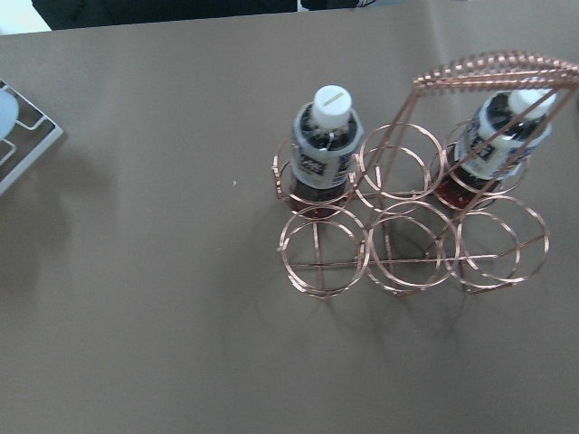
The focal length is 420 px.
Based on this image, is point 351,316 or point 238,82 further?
point 238,82

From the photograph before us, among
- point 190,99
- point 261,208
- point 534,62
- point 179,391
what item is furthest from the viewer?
point 190,99

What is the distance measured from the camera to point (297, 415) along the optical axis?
1.549 ft

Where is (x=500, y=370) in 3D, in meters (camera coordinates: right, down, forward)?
(0.247, 0.177, 0.492)

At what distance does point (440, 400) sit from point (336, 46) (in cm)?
48.6

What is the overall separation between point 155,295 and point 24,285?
156 mm

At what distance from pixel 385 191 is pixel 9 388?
0.502m

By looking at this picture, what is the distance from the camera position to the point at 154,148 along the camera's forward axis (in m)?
0.556

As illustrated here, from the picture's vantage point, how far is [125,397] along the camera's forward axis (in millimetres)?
472

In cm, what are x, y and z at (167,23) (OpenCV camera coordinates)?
(-17.7, -28.4, 60.9)

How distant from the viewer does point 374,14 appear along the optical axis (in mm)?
626

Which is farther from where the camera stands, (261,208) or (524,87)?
(261,208)

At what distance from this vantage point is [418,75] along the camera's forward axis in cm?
59.9

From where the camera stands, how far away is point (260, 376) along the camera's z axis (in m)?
0.482

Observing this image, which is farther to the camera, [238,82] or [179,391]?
[238,82]

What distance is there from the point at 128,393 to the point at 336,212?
323 millimetres

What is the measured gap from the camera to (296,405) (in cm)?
47.5

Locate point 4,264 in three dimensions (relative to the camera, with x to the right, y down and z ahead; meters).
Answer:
(-0.345, 0.054, 0.507)

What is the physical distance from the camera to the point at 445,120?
58.1 centimetres

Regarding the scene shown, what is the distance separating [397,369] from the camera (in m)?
0.489

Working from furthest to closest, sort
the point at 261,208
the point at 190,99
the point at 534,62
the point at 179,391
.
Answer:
1. the point at 190,99
2. the point at 261,208
3. the point at 179,391
4. the point at 534,62

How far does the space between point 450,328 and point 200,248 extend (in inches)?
12.55

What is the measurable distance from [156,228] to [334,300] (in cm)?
23.7
